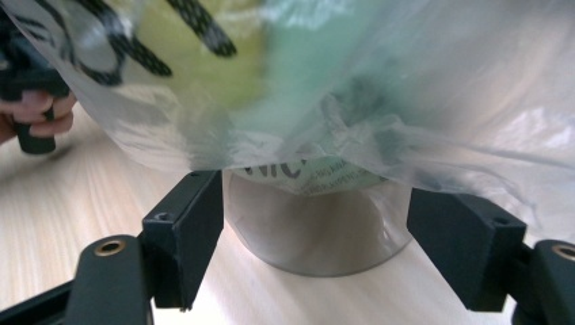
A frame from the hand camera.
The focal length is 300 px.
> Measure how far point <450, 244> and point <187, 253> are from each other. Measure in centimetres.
approximately 6.9 cm
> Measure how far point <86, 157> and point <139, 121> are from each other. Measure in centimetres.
approximately 24.2 cm
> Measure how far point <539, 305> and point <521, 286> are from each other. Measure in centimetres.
approximately 0.5 cm
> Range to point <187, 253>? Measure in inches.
approximately 2.8 in
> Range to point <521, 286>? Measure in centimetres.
approximately 6.4 cm
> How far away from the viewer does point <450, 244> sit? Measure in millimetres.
approximately 80 mm
